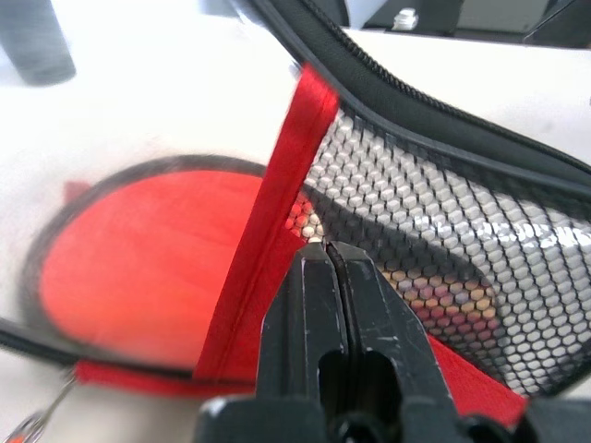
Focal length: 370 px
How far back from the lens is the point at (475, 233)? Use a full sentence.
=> Seen from the camera, the point at (475, 233) lies at a depth of 10.6 centimetres.
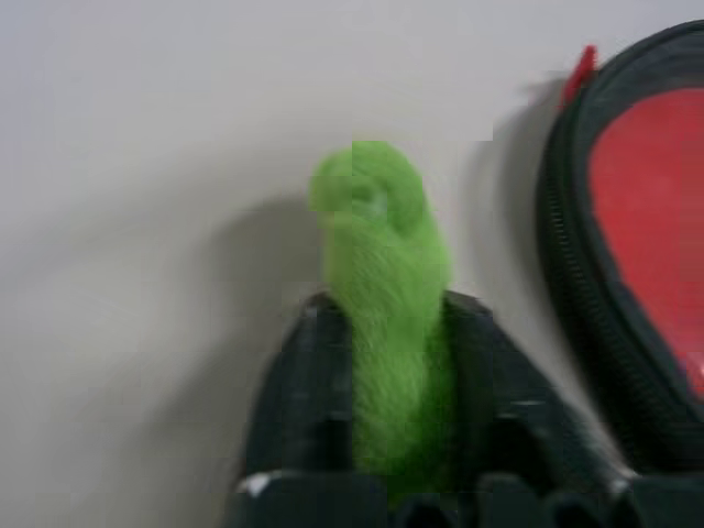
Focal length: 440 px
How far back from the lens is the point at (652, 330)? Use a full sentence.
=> Seen from the camera, the point at (652, 330) lies at a depth of 9.2 centimetres.
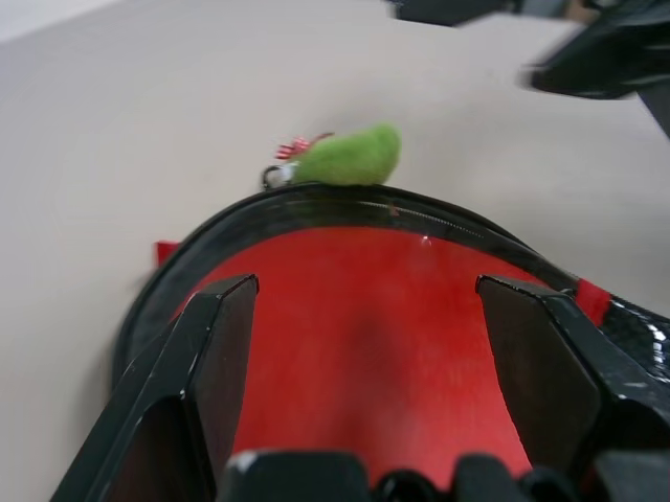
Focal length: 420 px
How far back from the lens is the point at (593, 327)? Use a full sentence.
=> Seen from the camera, the point at (593, 327) lies at a depth of 6.9 centimetres.
